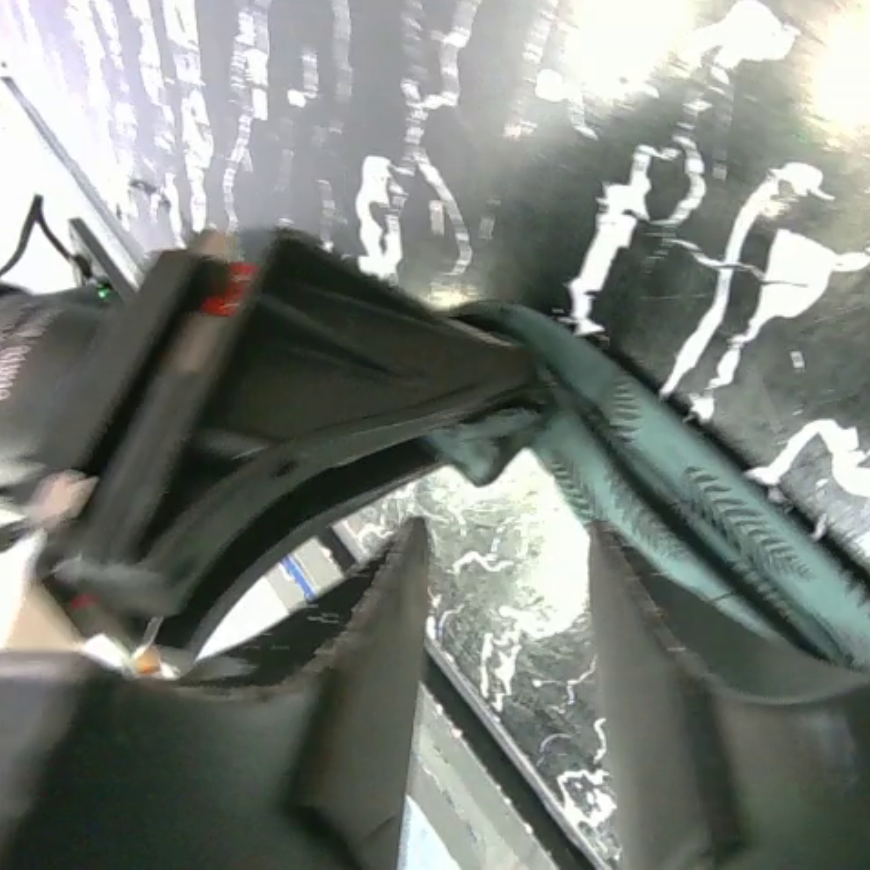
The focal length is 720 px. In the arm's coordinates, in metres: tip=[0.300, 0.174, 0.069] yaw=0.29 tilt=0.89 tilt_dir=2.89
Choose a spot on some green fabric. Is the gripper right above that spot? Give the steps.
Green fabric: at (630, 468)
Going straight down, the gripper lands at: (677, 442)
Gap right in the picture: about -0.014 m
Gap up in the picture: about -0.012 m
Picture right, in the arm's axes = (cos(yaw), sin(yaw)) = (cos(0.29), sin(0.29)) = (0.958, 0.286)
Picture up, in the arm's axes = (-sin(yaw), cos(yaw)) = (-0.286, 0.958)
Move = gap right * picture right + gap up * picture up = -0.014 * (0.958, 0.286) + (-0.012) * (-0.286, 0.958) = (-0.010, -0.015) m
Goal = tip + move = (0.300, 0.174) + (-0.010, -0.015) = (0.290, 0.159) m
Distance to move = sqrt((-0.010)^2 + (-0.015)^2) = 0.018 m
Lined up (within 0.02 m)? 0.018 < 0.02, so yes
